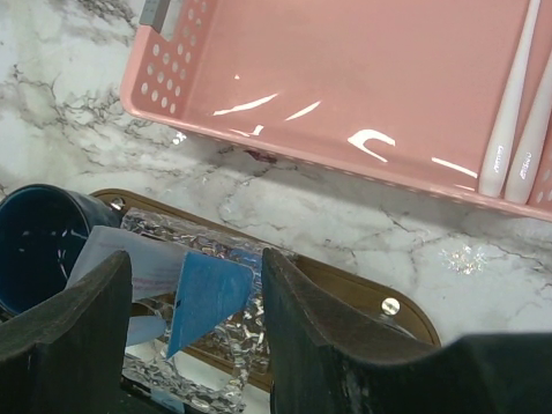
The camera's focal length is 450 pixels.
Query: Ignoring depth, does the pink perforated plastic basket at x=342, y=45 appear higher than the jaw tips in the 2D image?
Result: yes
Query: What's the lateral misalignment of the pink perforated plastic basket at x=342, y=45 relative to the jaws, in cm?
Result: right by 10.9
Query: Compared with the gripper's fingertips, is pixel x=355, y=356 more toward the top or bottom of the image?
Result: bottom
